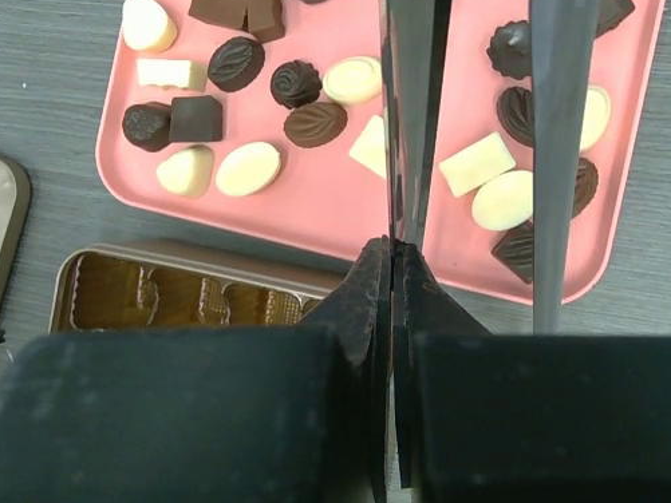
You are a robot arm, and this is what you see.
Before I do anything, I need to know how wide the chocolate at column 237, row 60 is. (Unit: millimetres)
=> about 34 millimeters
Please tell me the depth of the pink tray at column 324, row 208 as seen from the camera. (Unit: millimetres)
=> about 303 millimeters
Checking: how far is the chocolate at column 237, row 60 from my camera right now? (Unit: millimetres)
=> about 303 millimeters
